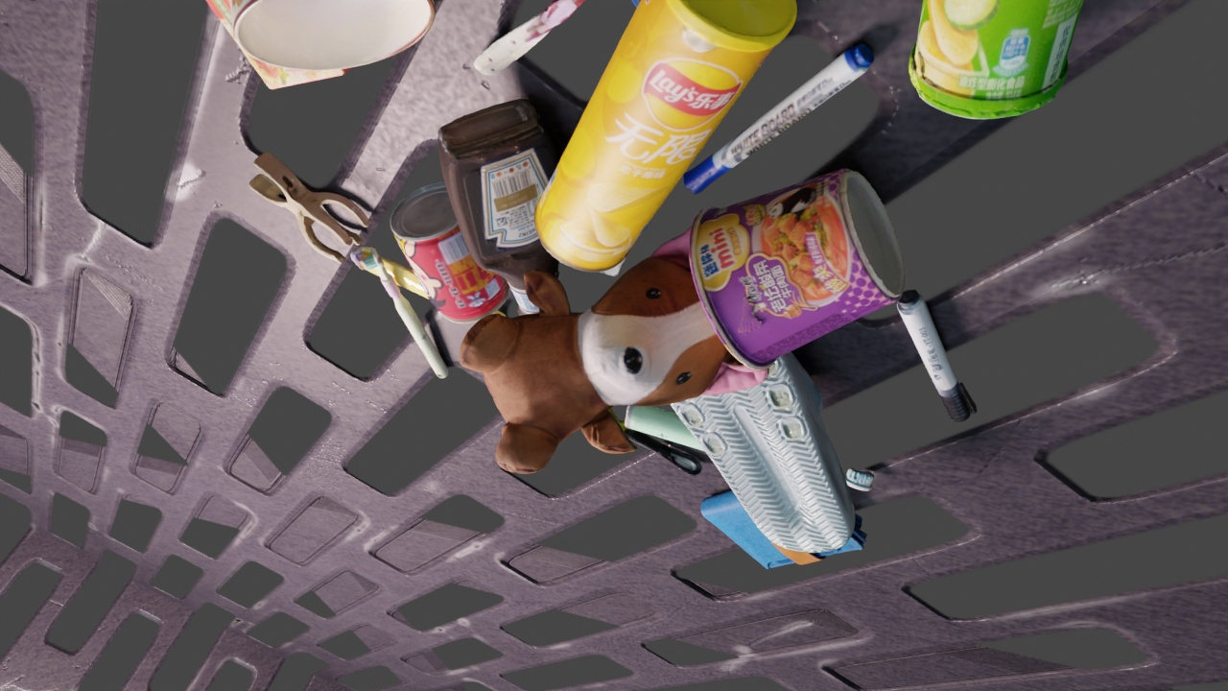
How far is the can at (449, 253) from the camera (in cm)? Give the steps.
Edges: (408, 196), (483, 316)
Real size ≈ 10.9 cm
Size in the image = √((483 - 408)² + (316 - 196)²) = 142 px
Focal length ≈ 880 px
Depth = focal length · real size / size in the image = 880 · 10.9 / 142 = 67.5 cm
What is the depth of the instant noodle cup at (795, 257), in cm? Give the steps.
Edges: (702, 302), (893, 230)
Real size ≈ 12.5 cm
Size in the image = √((893 - 702)² + (302 - 230)²) = 204 px
Depth = focal length · real size / size in the image = 880 · 12.5 / 204 = 53.9 cm
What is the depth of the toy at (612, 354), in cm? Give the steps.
Edges: (459, 362), (688, 240)
Real size ≈ 17.9 cm
Size in the image = √((688 - 459)² + (362 - 240)²) = 259 px
Depth = focal length · real size / size in the image = 880 · 17.9 / 259 = 60.8 cm
